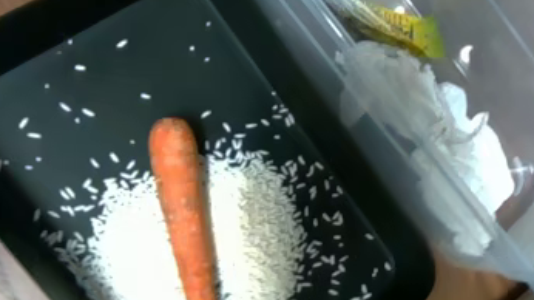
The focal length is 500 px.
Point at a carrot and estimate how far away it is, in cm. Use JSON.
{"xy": [175, 166], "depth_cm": 28.7}
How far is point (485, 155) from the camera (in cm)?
37.4
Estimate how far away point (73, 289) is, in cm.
28.8
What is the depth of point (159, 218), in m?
0.31
